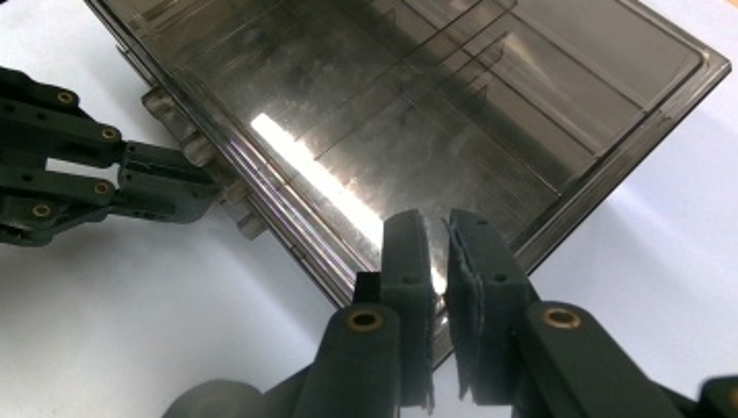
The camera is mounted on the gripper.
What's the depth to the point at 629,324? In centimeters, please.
19.9
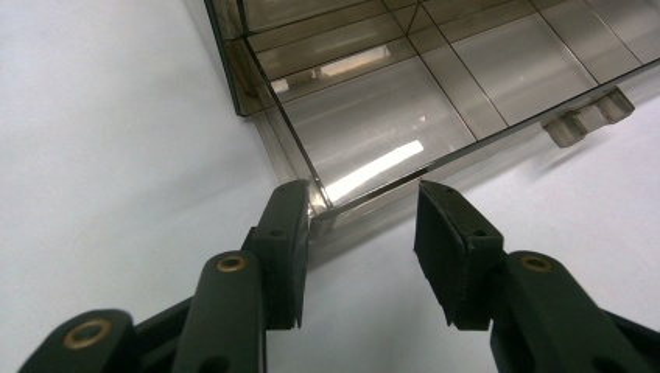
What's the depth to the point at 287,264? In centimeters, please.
6.8
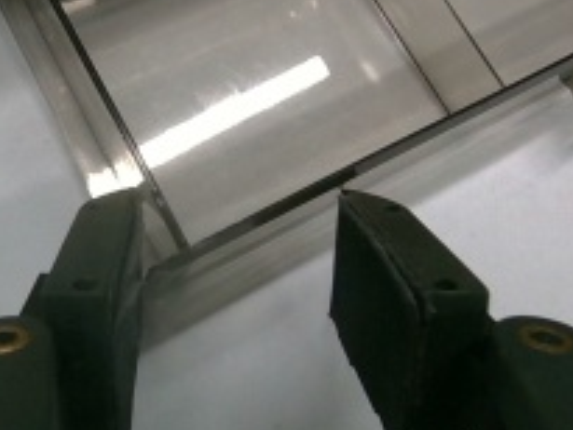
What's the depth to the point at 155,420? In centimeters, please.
11.1
